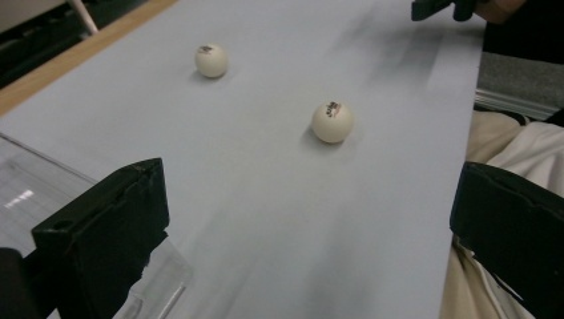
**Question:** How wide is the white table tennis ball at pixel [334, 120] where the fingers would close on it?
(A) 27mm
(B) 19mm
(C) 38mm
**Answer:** C

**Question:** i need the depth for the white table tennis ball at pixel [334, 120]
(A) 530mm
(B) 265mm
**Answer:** B

